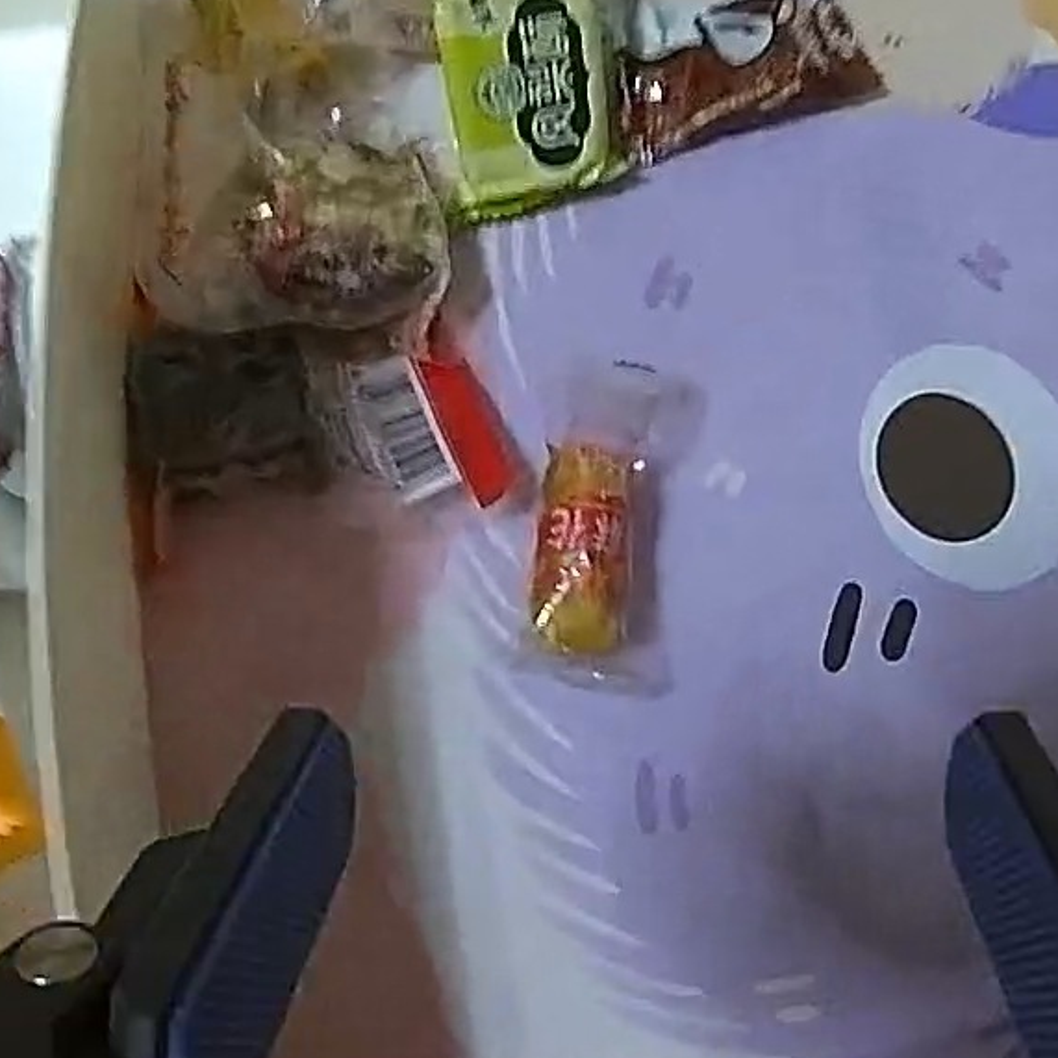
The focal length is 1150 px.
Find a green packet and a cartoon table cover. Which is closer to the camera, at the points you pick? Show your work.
Green packet: pixel (525, 21), depth ≈ 26.5 cm
Cartoon table cover: pixel (647, 1049), depth ≈ 23.2 cm
Compare the depths: 23.2 < 26.5
Answer: cartoon table cover
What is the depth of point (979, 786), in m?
0.103
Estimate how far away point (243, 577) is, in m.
0.250
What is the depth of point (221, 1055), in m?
0.073
